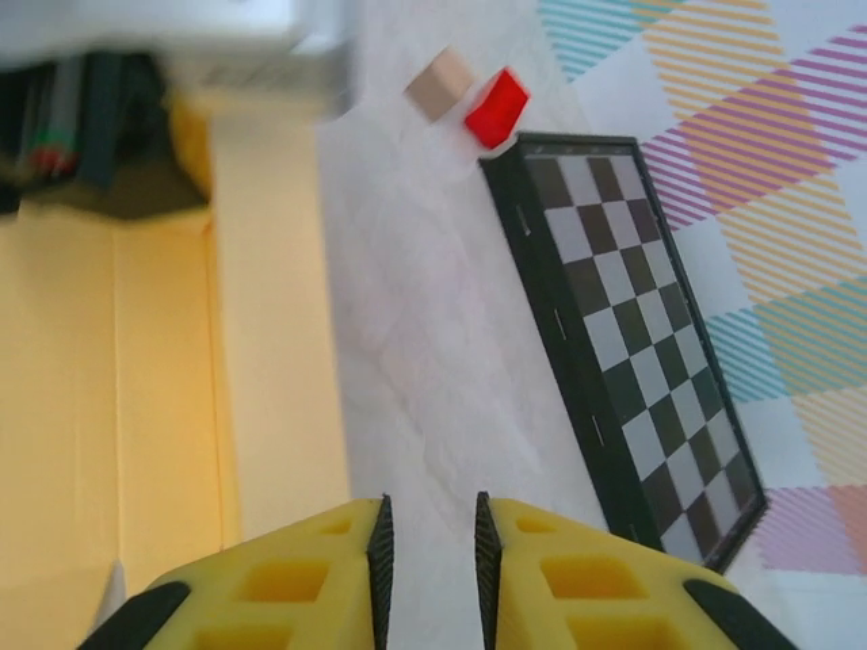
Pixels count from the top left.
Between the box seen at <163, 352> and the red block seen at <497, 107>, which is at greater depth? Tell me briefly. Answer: The red block is the more distant one.
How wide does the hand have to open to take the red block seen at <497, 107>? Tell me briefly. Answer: Looks like 35 mm.
